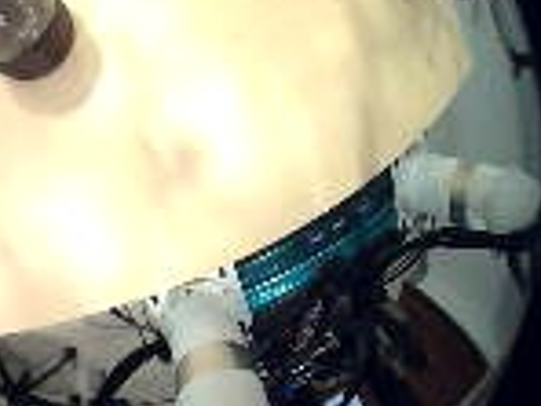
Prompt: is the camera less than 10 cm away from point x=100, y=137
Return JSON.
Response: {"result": false}

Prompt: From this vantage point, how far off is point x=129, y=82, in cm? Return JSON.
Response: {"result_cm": 27}

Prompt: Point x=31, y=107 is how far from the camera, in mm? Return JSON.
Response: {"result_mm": 222}

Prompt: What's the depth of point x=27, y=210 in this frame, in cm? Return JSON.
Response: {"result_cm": 25}

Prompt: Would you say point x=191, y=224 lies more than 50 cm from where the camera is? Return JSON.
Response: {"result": false}

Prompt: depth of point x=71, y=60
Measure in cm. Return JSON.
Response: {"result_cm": 23}

